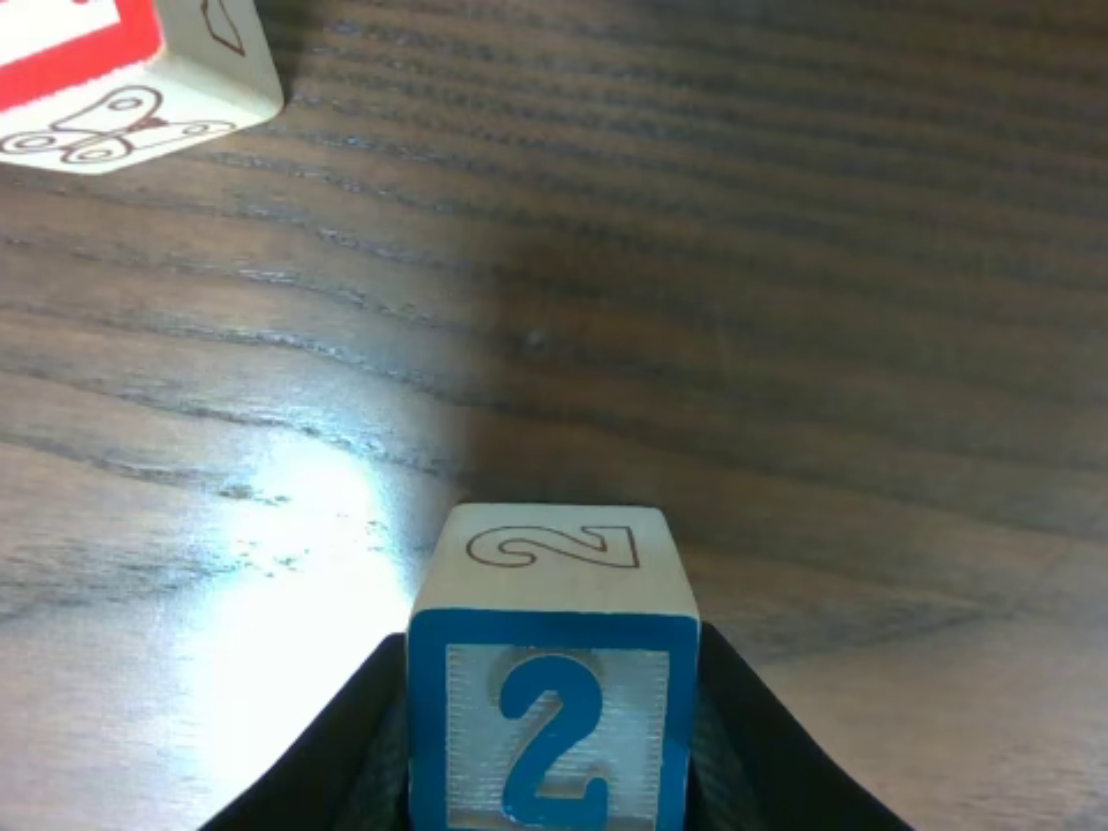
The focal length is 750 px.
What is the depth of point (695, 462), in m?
0.103
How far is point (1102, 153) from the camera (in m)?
0.093
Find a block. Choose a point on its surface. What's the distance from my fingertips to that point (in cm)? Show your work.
Where the fingertips would meet: at (536, 687), depth ≈ 9.5 cm
Block: at (552, 633), depth ≈ 7.5 cm
Forward = object depth - fingertip depth = 7.5 - 9.5 = -2.0 cm
Right of the fingertips ≈ 0.2 cm
Down from the fingertips ≈ -1.3 cm
Total distance = sqrt(forward^2 + right^2 + down^2) = sqrt((-2.0)^2 + 0.2^2 + (-1.3)^2) = 2.4 cm
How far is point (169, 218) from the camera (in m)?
0.098
